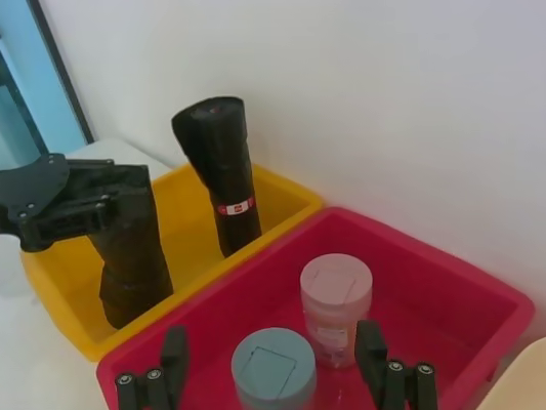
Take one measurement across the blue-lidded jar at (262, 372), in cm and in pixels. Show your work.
True span: about 4.8 cm
Edge pixels: (232, 372), (316, 372)
Apparent span = 316 - 232 = 84 px
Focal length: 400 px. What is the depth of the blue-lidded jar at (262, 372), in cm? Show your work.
Distance from the camera = focal length * true span / apparent span = 400 * 4.8 / 84 = 22.9 cm
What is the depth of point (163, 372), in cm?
13.9
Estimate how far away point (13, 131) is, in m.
1.70
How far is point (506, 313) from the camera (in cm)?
27.2
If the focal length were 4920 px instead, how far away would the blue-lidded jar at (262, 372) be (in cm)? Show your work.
Distance from the camera = focal length * true span / apparent span = 4920 * 4.8 / 84 = 281.1 cm
